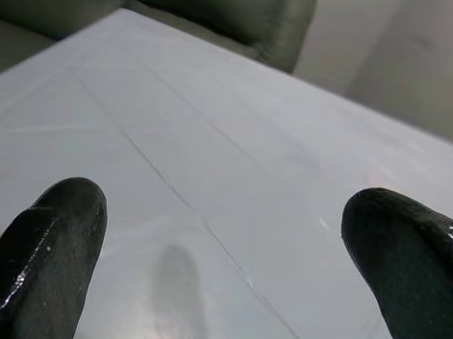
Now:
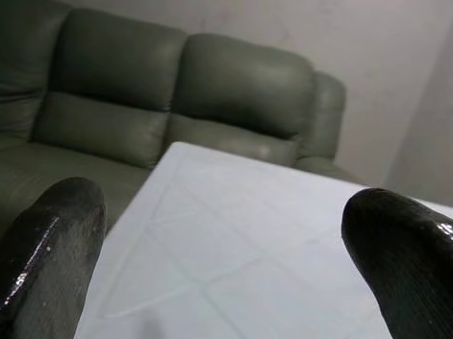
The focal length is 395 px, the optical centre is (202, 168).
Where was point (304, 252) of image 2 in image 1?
[245, 121]
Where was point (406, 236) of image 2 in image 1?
on the gripper
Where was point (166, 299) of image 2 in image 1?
[77, 127]
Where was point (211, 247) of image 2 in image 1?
[142, 97]
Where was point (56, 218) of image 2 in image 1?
on the gripper
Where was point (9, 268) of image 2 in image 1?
on the gripper
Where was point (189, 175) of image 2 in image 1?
[133, 39]
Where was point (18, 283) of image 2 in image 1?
on the gripper
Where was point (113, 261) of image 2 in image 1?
[20, 85]
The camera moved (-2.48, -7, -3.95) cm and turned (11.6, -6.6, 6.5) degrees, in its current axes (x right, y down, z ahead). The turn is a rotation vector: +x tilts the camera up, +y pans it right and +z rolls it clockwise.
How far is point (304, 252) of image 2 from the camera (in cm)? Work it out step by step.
Match in image 1: (245, 121)
Lens distortion: small
Corrected for the turn = (245, 121) rotated by (-11.6, 6.6, -6.5) degrees = (290, 194)
Parallax in y = 194 - 252 = -58 px
Pixels from centre = 194 - 168 = 26 px
Depth = (focal length × move down - pixels from centre × move ahead) / parallax = (395 × (-7) - 26 × (-3.95)) / (-58) = (-2765 - (-102.7)) / (-58) = -2662.3 / (-58) = 45.9 cm
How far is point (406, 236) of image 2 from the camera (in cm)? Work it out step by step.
Match in image 1: it moves with the camera, so can't triangulate
Depth ≈ 7.6 cm
